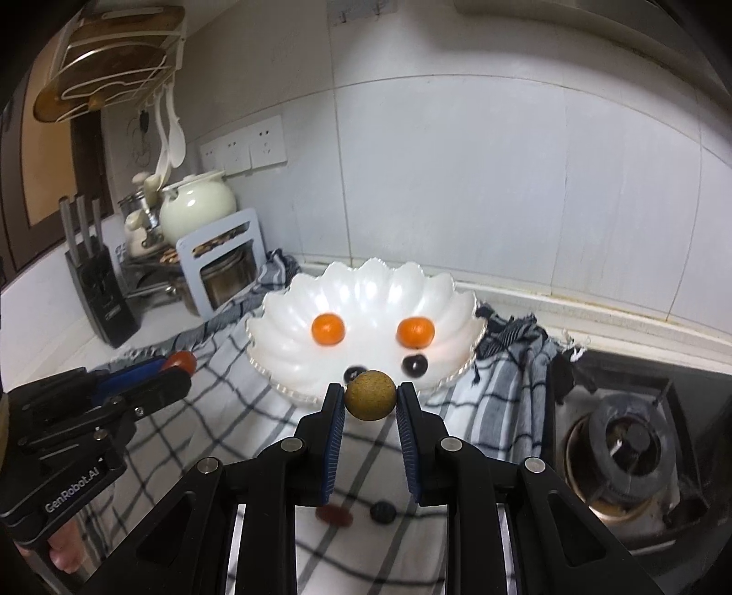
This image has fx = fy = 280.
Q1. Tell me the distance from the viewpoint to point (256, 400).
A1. 30.7 cm

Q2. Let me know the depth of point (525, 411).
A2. 22.2 cm

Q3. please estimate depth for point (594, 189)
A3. 26.1 cm

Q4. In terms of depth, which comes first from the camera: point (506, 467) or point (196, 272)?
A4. point (506, 467)

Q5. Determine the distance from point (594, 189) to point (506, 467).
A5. 38.9 cm

